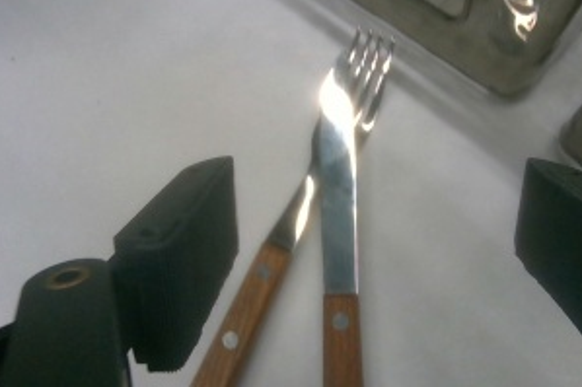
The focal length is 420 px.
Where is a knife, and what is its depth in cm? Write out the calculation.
Location: (337, 142)
Edge pixels: (322, 228), (355, 227)
Apparent size = sqrt((355 - 322)^2 + (228 - 227)^2) = 33 px
True size ≈ 1.4 cm
Distance from the camera = focal length * true size / apparent size = 420 * 1.4 / 33 = 17.8 cm
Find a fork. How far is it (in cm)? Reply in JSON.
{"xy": [363, 61], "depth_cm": 20.8}
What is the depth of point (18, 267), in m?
0.189
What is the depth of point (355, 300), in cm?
16.2
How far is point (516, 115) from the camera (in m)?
0.188
